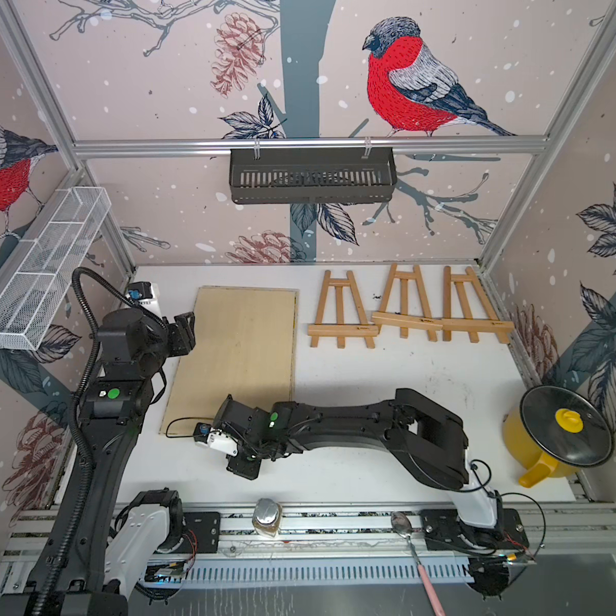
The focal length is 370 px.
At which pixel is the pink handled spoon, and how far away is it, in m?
(401, 522), 0.769 m
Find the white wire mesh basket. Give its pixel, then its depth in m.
(16, 320), 0.707 m
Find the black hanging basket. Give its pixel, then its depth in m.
(255, 179), 0.953 m
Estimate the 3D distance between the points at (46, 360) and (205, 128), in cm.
67.5
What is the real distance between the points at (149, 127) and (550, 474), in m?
1.154
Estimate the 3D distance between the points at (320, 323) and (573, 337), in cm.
60.9
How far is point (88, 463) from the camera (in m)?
0.450
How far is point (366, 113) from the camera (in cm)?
91.2
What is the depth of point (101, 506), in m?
0.430
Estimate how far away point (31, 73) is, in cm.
79.6
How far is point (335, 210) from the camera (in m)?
1.143
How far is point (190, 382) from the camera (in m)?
0.945
